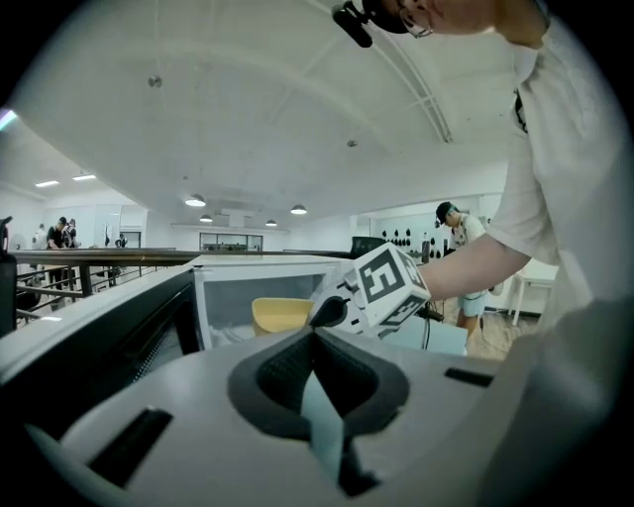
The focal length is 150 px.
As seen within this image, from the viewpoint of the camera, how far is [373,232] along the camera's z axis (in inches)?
220.58

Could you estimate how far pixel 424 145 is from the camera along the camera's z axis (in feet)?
8.581

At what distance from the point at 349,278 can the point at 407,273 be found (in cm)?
8.3

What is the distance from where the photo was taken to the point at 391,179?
135.33 inches

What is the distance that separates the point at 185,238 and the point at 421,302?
7.808 metres

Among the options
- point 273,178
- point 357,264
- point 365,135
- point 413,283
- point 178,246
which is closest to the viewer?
point 413,283

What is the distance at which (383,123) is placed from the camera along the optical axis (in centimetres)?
226.6

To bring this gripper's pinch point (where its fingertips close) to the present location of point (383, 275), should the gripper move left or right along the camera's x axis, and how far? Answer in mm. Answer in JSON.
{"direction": "right", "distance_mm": 69}

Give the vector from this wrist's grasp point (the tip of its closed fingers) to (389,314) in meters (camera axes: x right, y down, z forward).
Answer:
(0.069, 0.011, 0.033)

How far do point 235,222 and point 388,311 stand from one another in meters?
6.644

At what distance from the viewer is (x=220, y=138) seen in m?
2.331

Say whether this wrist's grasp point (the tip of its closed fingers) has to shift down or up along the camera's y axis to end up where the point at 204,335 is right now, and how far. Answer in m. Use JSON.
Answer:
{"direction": "down", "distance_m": 0.107}

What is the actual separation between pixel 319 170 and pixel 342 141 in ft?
3.812

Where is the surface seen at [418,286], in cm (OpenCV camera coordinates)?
(11.2, 3.7, 14.5)

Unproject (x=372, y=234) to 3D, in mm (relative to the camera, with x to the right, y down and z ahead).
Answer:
(2192, -747, 5625)

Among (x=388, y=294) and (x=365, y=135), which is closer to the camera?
(x=388, y=294)

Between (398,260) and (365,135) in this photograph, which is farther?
(365,135)

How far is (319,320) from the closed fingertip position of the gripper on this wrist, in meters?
0.138

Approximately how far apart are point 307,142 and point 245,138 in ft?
4.439

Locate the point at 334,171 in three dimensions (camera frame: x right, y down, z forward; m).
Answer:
(0.494, -2.325, 3.937)

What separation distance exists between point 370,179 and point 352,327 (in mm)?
4414

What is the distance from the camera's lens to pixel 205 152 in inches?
101.64

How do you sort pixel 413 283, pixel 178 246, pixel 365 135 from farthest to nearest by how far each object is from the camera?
pixel 178 246 → pixel 365 135 → pixel 413 283

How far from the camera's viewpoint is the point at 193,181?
3.369 meters

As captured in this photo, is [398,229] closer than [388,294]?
No

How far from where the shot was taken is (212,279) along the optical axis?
0.793 ft

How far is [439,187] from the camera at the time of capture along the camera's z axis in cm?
277.6
